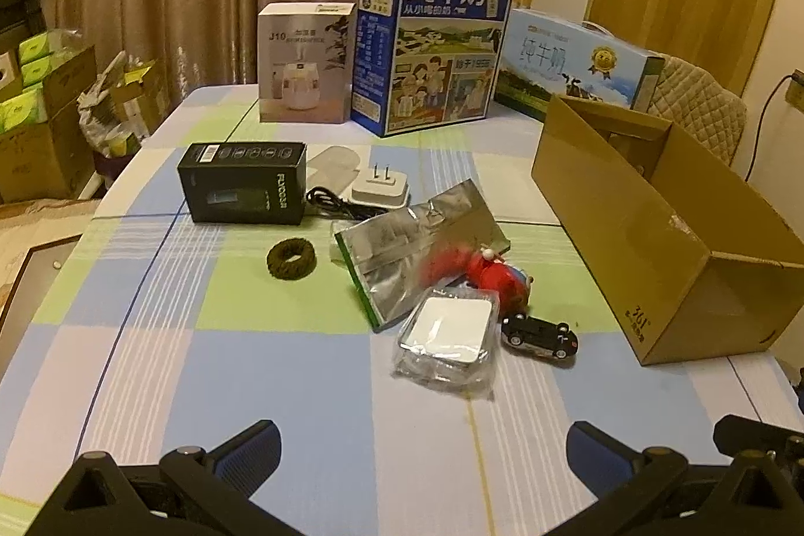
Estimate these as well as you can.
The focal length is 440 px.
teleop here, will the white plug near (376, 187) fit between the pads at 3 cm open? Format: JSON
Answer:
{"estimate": false}
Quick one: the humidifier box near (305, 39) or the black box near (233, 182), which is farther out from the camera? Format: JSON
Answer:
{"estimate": "humidifier box"}
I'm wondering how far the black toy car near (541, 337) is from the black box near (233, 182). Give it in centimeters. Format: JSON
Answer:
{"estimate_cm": 32.5}
